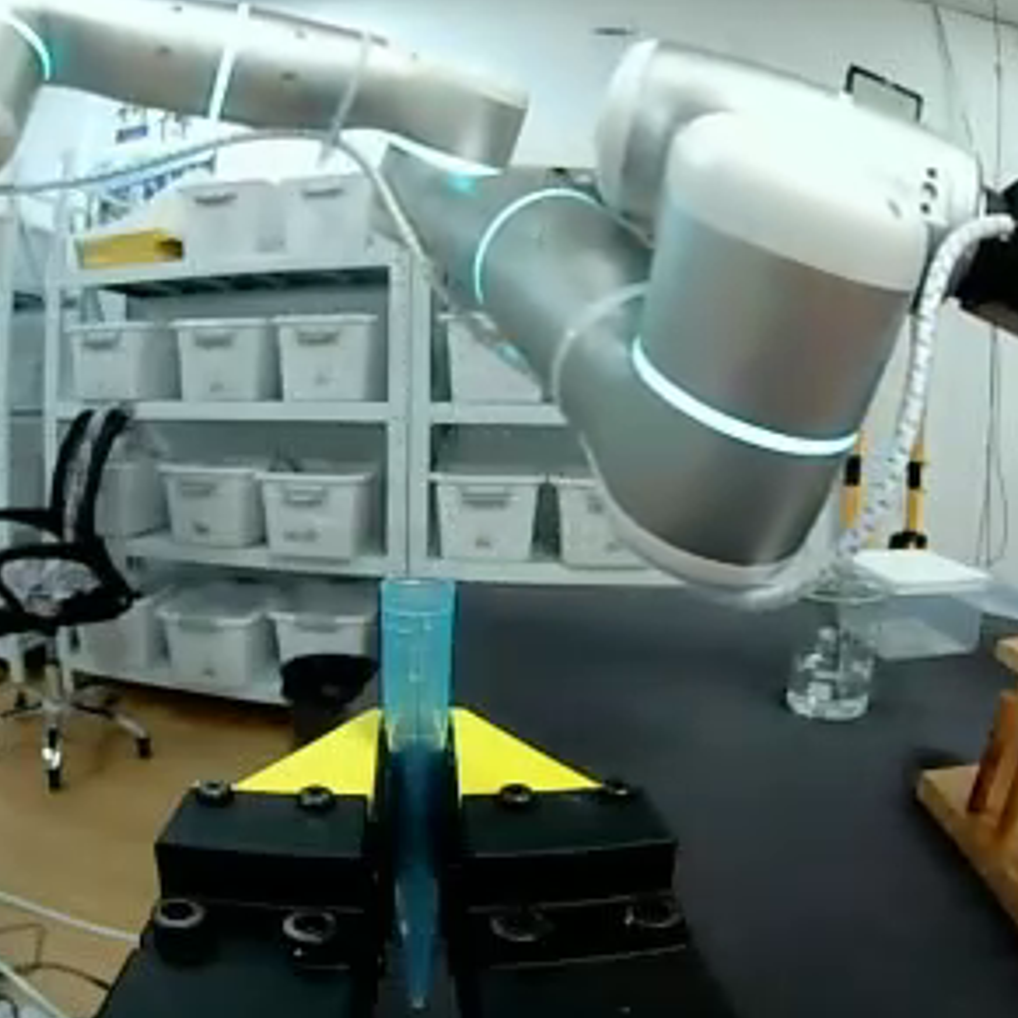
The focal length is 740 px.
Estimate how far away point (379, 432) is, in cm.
232.1
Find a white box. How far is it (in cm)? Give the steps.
Position in the image: (330, 351)
Edge pixels: (281, 356), (383, 356)
Size in the image = 383 - 281 = 102 px
Physical size ≈ 28.5 cm
Depth = focal length × physical size / size in the image = 740 × 28.5 / 102 = 206.8 cm
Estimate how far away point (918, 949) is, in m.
0.18
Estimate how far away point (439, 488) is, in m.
1.94
